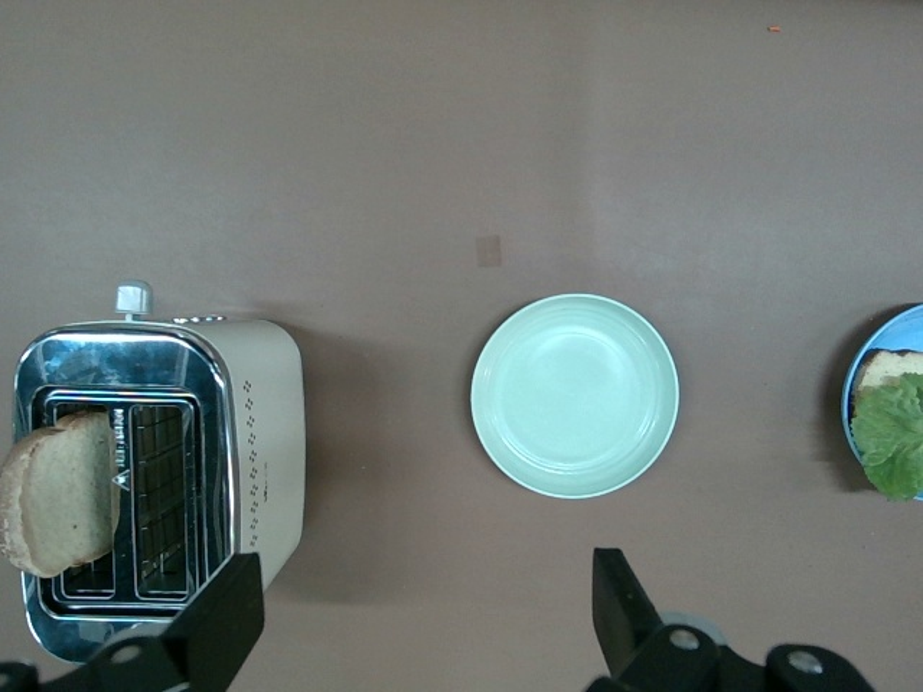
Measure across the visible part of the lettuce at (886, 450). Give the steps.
Actual size ≈ 10.5 cm
Opposite edges: (886, 384), (886, 495)
Size in pixels = 495 - 384 = 111 px
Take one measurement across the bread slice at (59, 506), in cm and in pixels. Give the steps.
Actual size ≈ 10.0 cm
Opposite edges: (59, 420), (59, 573)
Size in pixels = 573 - 420 = 153 px
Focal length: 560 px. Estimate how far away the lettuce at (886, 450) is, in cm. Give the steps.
Distance from the camera = focal length · actual size / size in pixels = 560 · 10.5 / 111 = 53.0 cm
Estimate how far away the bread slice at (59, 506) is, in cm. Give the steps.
Distance from the camera = focal length · actual size / size in pixels = 560 · 10.0 / 153 = 36.6 cm
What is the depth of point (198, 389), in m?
0.376
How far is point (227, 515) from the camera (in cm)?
38.8
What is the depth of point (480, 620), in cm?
58.1
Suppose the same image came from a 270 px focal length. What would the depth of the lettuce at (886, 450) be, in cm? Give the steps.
Distance from the camera = focal length · actual size / size in pixels = 270 · 10.5 / 111 = 25.5 cm
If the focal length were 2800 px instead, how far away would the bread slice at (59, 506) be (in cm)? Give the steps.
Distance from the camera = focal length · actual size / size in pixels = 2800 · 10.0 / 153 = 183.0 cm
